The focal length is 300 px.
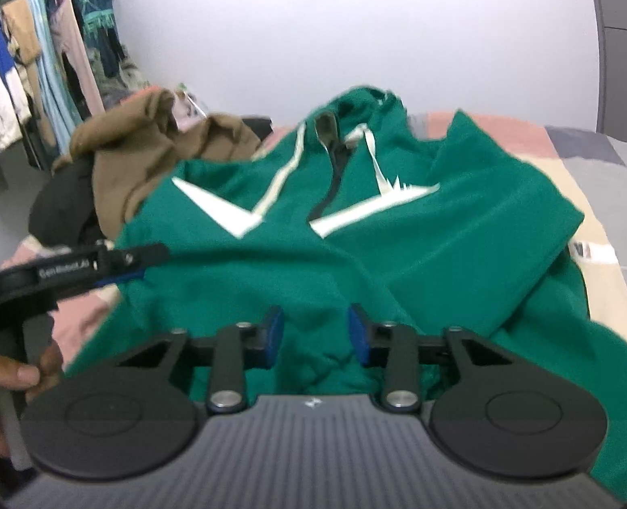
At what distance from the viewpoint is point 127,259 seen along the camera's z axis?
7.82 inches

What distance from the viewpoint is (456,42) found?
110.2 centimetres

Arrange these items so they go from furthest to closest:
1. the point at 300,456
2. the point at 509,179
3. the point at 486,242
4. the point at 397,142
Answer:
the point at 397,142 → the point at 509,179 → the point at 486,242 → the point at 300,456

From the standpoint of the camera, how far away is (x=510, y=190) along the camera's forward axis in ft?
0.761

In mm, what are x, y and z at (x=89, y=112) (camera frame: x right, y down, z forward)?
(-1164, -718, 1070)

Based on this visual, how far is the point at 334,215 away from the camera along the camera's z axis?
0.308 m

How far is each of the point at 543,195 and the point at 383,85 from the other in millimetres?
1474

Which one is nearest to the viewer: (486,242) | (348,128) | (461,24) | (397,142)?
(486,242)

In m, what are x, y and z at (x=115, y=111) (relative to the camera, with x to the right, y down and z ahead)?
(-0.408, -0.288, 0.455)

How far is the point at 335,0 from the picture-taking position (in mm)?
1048

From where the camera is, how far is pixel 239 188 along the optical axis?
40.1 cm

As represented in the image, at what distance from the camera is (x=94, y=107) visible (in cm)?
105.4

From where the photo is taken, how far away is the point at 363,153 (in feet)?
1.370

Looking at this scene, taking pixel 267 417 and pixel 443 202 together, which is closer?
pixel 267 417

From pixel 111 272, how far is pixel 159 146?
1.334 feet

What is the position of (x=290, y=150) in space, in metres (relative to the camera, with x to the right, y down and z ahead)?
(-0.037, -0.165, 0.451)

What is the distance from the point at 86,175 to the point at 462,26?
168.5cm

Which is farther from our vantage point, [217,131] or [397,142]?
[217,131]

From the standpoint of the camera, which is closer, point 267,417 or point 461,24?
point 267,417

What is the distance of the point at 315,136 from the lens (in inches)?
17.10

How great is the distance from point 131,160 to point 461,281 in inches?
23.01

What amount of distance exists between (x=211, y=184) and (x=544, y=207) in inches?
16.25

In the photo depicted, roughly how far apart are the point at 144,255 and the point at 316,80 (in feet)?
4.858
